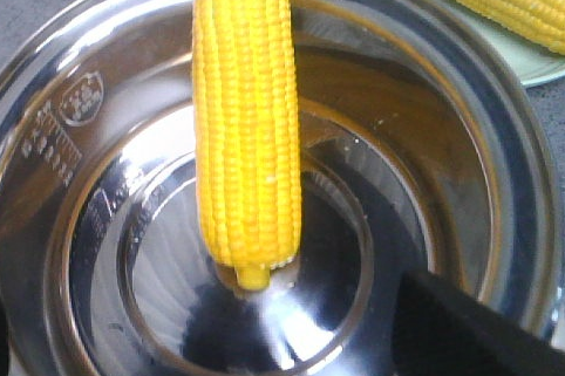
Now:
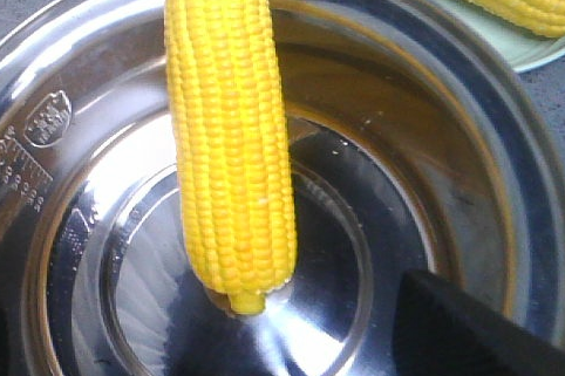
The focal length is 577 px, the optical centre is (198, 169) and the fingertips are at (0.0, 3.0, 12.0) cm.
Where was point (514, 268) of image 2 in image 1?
[498, 247]
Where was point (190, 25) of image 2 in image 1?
[215, 13]
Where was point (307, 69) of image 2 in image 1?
[326, 69]
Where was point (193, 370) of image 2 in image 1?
[199, 339]
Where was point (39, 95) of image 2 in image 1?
[75, 75]
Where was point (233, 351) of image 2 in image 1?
[237, 324]
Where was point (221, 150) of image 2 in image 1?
[236, 129]
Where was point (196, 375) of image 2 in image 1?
[201, 344]
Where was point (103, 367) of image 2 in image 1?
[116, 332]
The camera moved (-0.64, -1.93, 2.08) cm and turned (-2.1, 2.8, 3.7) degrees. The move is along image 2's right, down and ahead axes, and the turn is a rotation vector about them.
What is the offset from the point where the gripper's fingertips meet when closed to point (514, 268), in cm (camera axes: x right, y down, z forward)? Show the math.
In image 1: (498, 247)
Lens distortion: small
With the camera's turn undone = (498, 247) rotated by (2.1, -2.8, -3.7) degrees = (466, 206)
Parallax in y = 206 − 268 = -62 px
Pixels from centre = 206 − 169 = 37 px
Depth = (focal length × move down − pixels from centre × move ahead) / parallax = (577 × (-1.93) − 37 × 2.08) / (-62) = (-1113.61 − 76.96) / (-62) = -1190.57 / (-62) = 19.2 cm
Right of the camera = (x − centre x) × depth / focal length = (514 − 198) × 19.2 / 577 = 10.5 cm
Down from the camera = (y − centre y) × depth / focal length = (268 − 169) × 19.2 / 577 = 3.3 cm
From the fingertips = (right, down, depth) − fingertips = (10.5, 3.3, 19.2) − (0.0, 3.0, 12.0) = (10.5, 0.3, 7.2) cm
Between the fingers? no
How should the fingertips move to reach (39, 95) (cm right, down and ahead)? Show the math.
In image 1: (75, 75)
Lens distortion: small
With the camera's turn undone = (75, 75) rotated by (2.1, -2.8, -3.7) degrees = (38, 61)
Parallax in y = 61 − 95 = -34 px
Pixels from centre = 61 − 169 = -108 px
Depth = (focal length × move down − pixels from centre × move ahead) / parallax = (577 × (-1.93) − (-108) × 2.08) / (-34) = (-1113.61 − (-224.64)) / (-34) = -888.97 / (-34) = 26.1 cm
Right of the camera = (x − centre x) × depth / focal length = (39 − 198) × 26.1 / 577 = -7.2 cm
Down from the camera = (y − centre y) × depth / focal length = (95 − 169) × 26.1 / 577 = -3.3 cm
From the fingertips = (right, down, depth) − fingertips = (-7.2, -3.3, 26.1) − (0.0, 3.0, 12.0) = (-7.2, -6.3, 14.1) cm
Between the fingers? no
